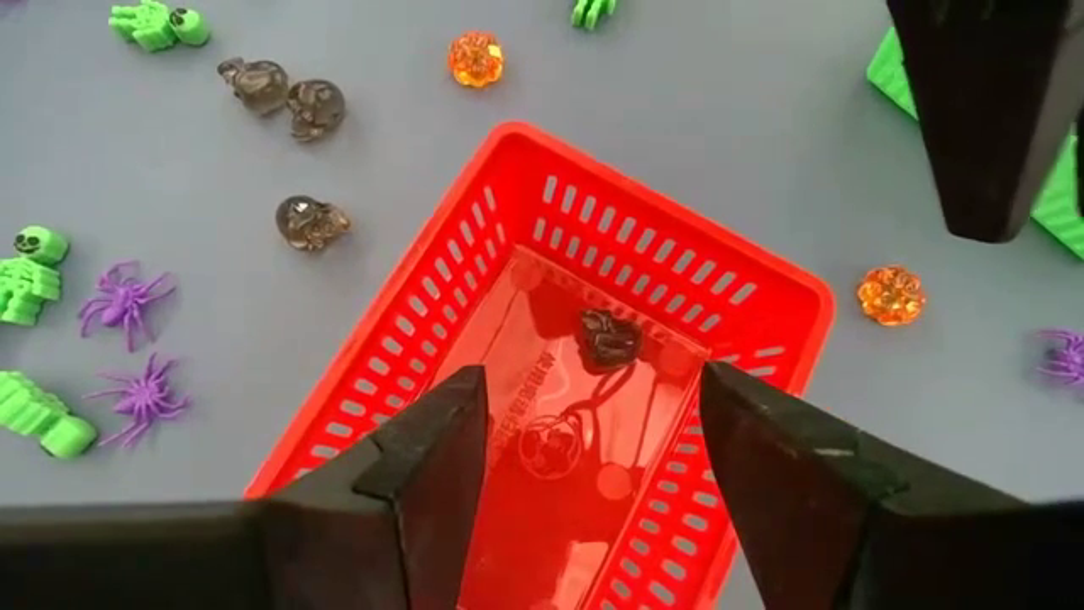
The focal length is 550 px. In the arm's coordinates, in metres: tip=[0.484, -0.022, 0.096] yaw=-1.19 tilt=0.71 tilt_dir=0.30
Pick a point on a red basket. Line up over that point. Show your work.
Red basket: pixel (551, 239)
Spot straight below the gripper: (552, 440)
Error right in the image ≈ -0.001 m
Error up in the image ≈ 0.069 m
Image right, in the arm's axes = (cos(yaw), sin(yaw)) = (cos(-1.19), sin(-1.19)) = (0.372, -0.928)
Image up, in the arm's axes = (-sin(yaw), cos(yaw)) = (0.928, 0.372)
Move = error right × image right + error up × image up = -0.001 × (0.372, -0.928) + 0.069 × (0.928, 0.372) = (0.064, 0.027) m
New position = tip + move = (0.484, -0.022) + (0.064, 0.027) = (0.548, 0.005) m
Distance to move = √(0.064² + 0.027²) = 0.069 m
Lined up before the move (within 0.02 m)? 0.069 ≥ 0.02, so no
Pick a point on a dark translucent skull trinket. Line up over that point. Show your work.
Dark translucent skull trinket: pixel (310, 221)
Spot straight below the gripper: (552, 440)
Error right in the image ≈ -0.089 m
Error up in the image ≈ 0.076 m
Image right, in the arm's axes = (cos(yaw), sin(yaw)) = (cos(-1.19), sin(-1.19)) = (0.372, -0.928)
Image up, in the arm's axes = (-sin(yaw), cos(yaw)) = (0.928, 0.372)
Move = error right × image right + error up × image up = -0.089 × (0.372, -0.928) + 0.076 × (0.928, 0.372) = (0.037, 0.111) m
New position = tip + move = (0.484, -0.022) + (0.037, 0.111) = (0.521, 0.089) m
Distance to move = √(0.037² + 0.111²) = 0.117 m
Lined up before the move (within 0.02 m)? 0.117 ≥ 0.02, so no
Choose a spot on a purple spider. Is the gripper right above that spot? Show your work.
Purple spider: pixel (129, 295)
Spot straight below the gripper: (552, 440)
Error right in the image ≈ -0.154 m
Error up in the image ≈ 0.050 m
Image right, in the arm's axes = (cos(yaw), sin(yaw)) = (cos(-1.19), sin(-1.19)) = (0.372, -0.928)
Image up, in the arm's axes = (-sin(yaw), cos(yaw)) = (0.928, 0.372)
Move = error right × image right + error up × image up = -0.154 × (0.372, -0.928) + 0.050 × (0.928, 0.372) = (-0.011, 0.162) m
New position = tip + move = (0.484, -0.022) + (-0.011, 0.162) = (0.473, 0.140) m
Distance to move = √((-0.011)² + 0.162²) = 0.162 m
Lined up (within 0.02 m)? 0.162 ≥ 0.02, so no
